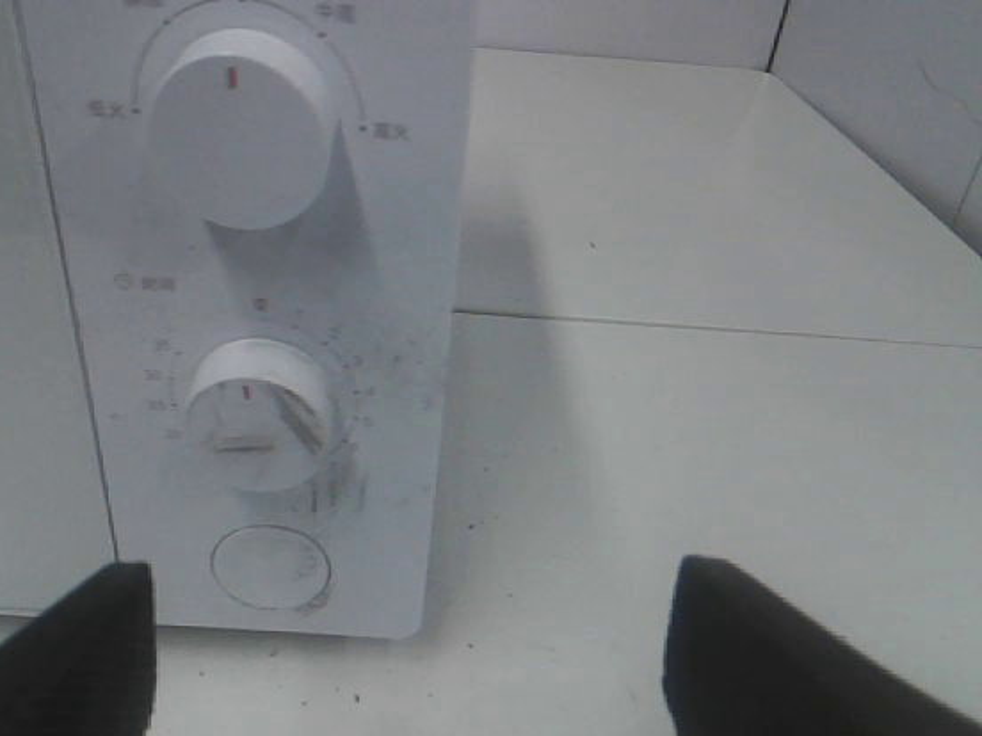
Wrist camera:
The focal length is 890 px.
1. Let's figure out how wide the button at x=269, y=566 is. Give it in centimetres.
3.6
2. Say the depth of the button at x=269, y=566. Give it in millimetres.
268
